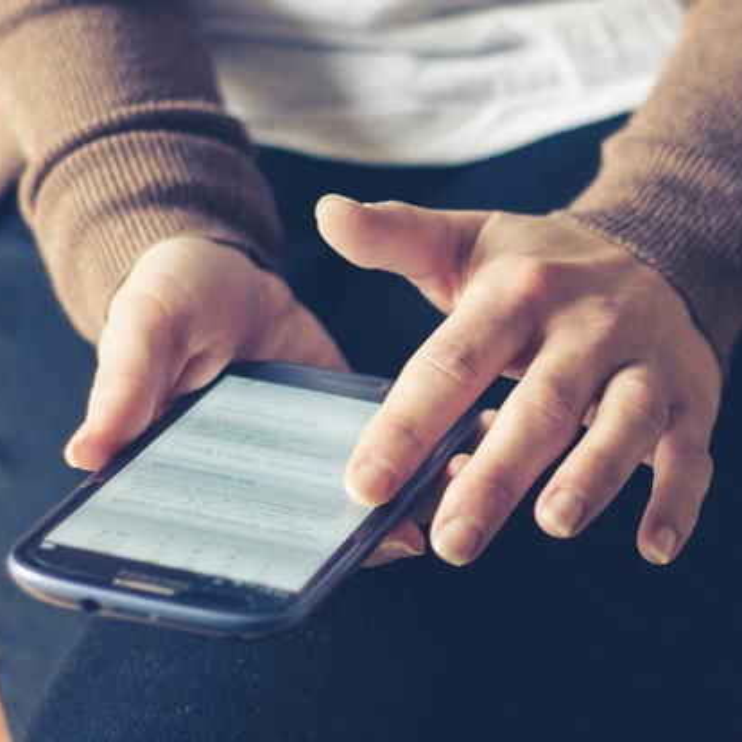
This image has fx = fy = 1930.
<question>Could you tell me the width of the smartphone seen at (226, 506)? [m]</question>
<answer>About 0.060m</answer>
<question>The smartphone seen at (226, 506) is how far from the camera? [m]</question>
<answer>About 0.468m</answer>
